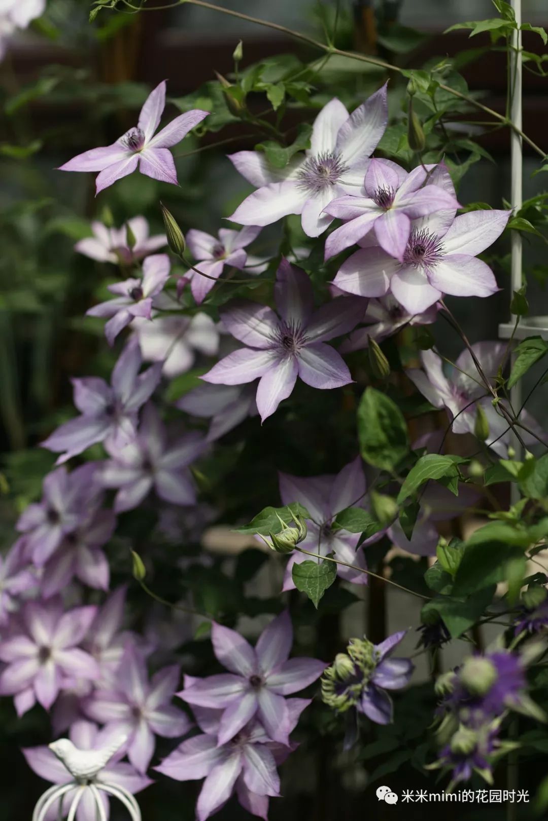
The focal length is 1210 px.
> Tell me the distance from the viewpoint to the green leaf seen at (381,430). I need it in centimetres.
81.9 centimetres.
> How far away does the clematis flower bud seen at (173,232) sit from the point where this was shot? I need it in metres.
0.892 metres.
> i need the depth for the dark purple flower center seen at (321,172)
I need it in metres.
0.940 metres.
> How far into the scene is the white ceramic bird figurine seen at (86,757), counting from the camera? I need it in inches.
35.0 inches.
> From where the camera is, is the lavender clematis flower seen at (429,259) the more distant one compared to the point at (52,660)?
No.
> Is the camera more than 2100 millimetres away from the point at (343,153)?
No.
